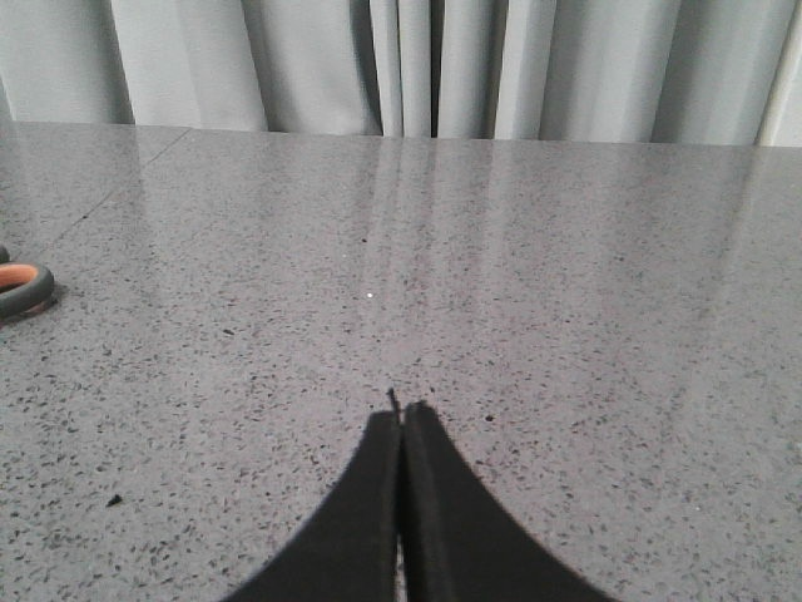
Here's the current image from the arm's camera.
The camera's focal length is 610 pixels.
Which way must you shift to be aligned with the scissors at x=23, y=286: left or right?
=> Left.
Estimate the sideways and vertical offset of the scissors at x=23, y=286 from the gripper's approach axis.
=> 17.6 centimetres left and 3.0 centimetres down.
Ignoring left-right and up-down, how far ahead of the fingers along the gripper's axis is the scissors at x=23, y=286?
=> Around 17.4 centimetres.
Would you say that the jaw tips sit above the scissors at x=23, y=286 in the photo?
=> No.
